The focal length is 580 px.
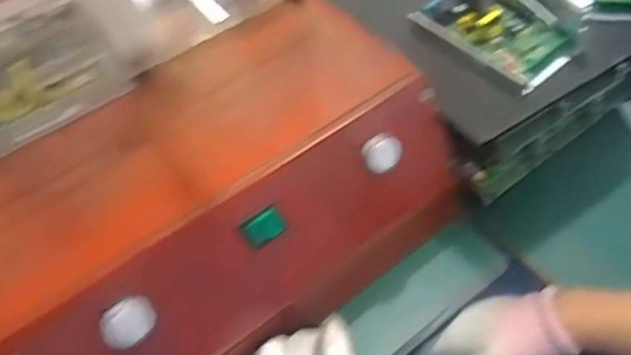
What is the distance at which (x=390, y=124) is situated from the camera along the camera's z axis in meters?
0.458

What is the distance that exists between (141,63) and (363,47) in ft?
0.558

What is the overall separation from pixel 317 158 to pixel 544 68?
19.8 cm

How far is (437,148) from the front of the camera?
0.457m

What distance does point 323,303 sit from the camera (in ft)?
1.673

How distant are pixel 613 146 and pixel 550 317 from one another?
201 millimetres

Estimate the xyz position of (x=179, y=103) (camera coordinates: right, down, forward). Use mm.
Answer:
(-102, -57, 470)

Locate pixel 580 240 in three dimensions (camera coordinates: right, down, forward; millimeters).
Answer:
(251, 61, 527)

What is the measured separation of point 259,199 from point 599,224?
32.3 cm

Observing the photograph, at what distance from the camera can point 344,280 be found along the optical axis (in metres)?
0.507

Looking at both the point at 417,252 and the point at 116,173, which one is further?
the point at 417,252

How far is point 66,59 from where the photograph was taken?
46.5 centimetres

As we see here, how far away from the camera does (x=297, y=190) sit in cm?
47.1

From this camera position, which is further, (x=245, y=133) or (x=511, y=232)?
(x=511, y=232)

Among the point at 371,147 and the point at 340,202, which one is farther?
the point at 340,202

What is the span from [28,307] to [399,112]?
0.916 ft

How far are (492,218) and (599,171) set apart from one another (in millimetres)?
119

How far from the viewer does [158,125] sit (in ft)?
1.509

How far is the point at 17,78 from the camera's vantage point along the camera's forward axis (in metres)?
0.457

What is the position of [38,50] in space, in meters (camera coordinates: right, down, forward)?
(-0.199, -0.094, 0.460)

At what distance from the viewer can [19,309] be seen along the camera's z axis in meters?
0.399
